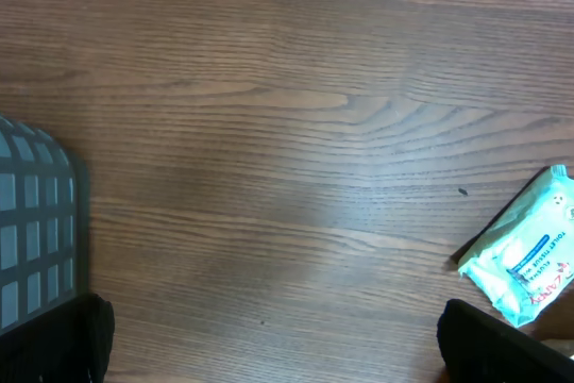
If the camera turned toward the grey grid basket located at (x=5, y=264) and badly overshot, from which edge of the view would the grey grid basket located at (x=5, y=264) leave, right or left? right
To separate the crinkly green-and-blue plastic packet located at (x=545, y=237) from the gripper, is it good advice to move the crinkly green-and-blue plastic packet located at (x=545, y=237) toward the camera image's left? no
